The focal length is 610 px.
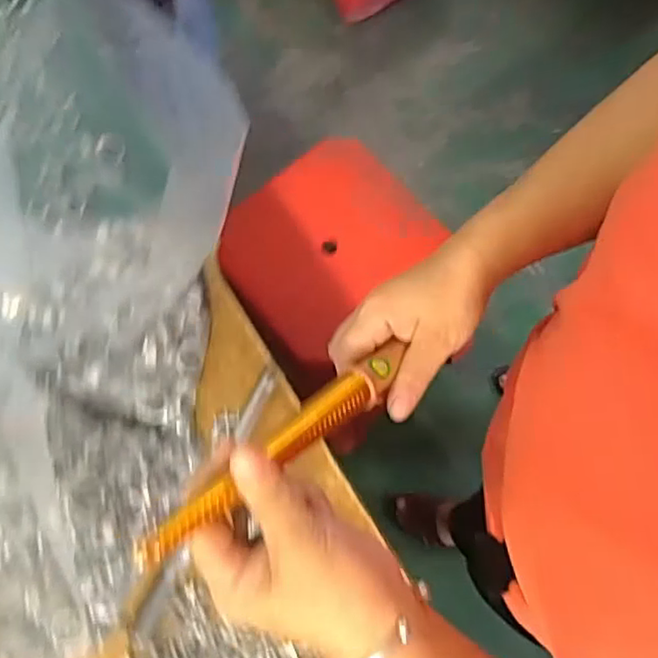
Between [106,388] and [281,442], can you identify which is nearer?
[281,442]

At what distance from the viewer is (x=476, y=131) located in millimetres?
1388

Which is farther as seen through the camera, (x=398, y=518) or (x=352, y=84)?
(x=352, y=84)

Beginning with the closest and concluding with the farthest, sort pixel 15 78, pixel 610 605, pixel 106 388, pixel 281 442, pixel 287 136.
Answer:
1. pixel 610 605
2. pixel 281 442
3. pixel 106 388
4. pixel 15 78
5. pixel 287 136

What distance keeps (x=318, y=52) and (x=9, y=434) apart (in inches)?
51.38

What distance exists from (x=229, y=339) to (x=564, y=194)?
0.334m

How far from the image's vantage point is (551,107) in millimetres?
1412

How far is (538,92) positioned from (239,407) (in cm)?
120.8

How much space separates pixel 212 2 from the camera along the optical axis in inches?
54.72

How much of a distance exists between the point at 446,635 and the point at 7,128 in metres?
0.643

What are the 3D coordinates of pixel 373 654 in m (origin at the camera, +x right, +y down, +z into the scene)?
(0.019, 0.143, 0.267)

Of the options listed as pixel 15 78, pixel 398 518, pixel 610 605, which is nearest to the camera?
pixel 610 605

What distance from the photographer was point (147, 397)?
52.0 centimetres

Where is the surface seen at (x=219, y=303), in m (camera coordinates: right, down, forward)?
(-0.105, -0.025, 0.585)

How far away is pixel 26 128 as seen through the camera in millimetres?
644

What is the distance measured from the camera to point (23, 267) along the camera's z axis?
0.611 meters

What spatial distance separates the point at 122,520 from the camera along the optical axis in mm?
468

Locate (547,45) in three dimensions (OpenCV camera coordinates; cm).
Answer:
(51.0, -66.1, 142.0)

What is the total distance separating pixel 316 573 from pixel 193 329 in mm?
340

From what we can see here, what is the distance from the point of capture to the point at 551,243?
0.374 meters

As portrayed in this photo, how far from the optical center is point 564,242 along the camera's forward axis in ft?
1.241

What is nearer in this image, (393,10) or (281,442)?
(281,442)

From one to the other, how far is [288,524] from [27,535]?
27.1 centimetres
